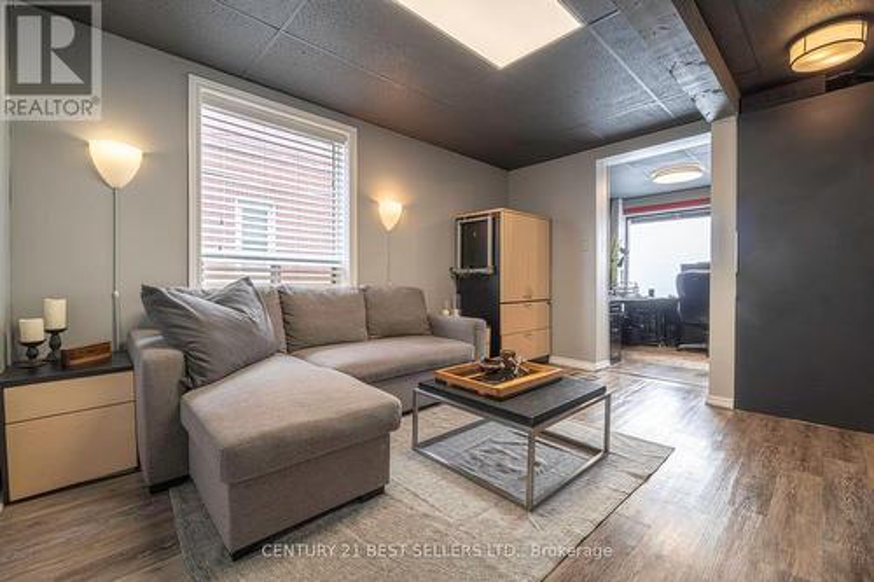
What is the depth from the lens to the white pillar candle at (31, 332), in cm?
175.7
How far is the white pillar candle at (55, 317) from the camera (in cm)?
183.7
